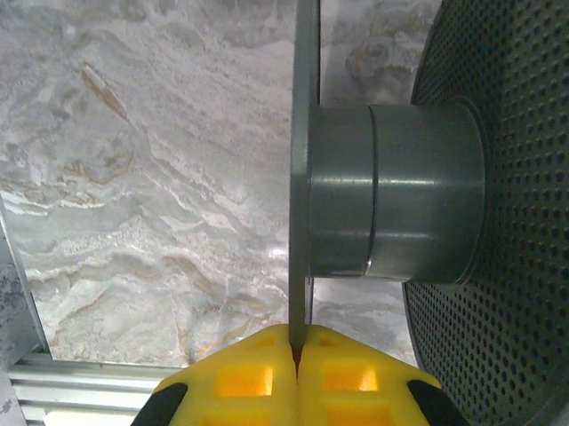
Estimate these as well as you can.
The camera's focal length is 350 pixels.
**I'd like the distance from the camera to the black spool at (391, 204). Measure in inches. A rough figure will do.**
5in or so.

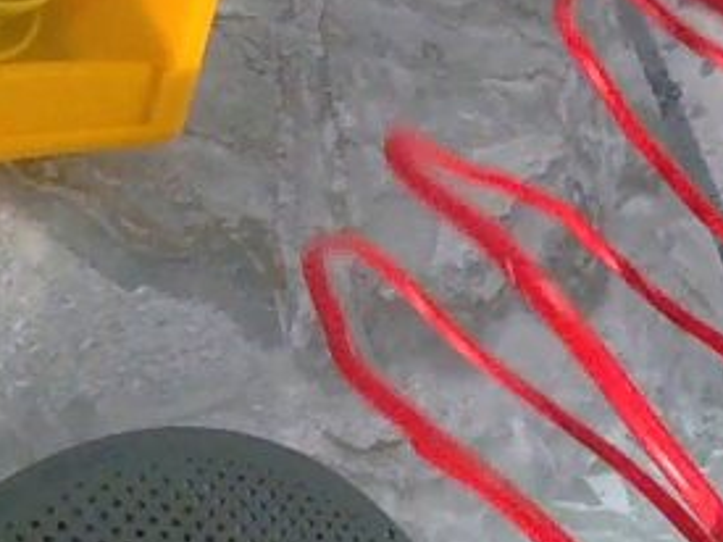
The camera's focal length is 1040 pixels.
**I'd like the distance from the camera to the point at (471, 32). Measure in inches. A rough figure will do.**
22in or so.

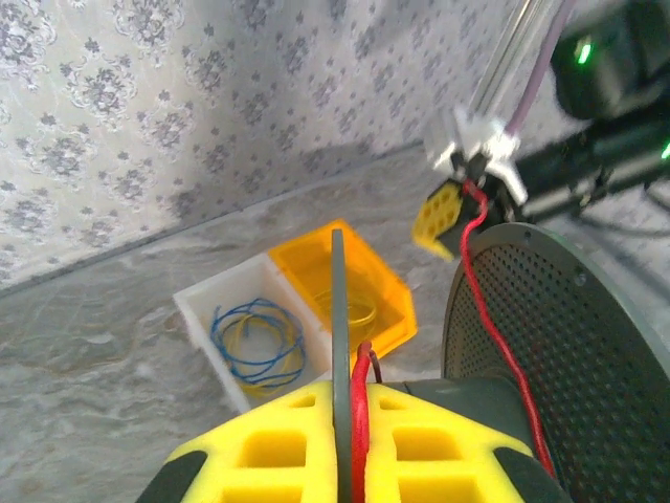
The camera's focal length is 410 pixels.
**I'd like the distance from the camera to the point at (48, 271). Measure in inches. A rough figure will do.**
21in or so.

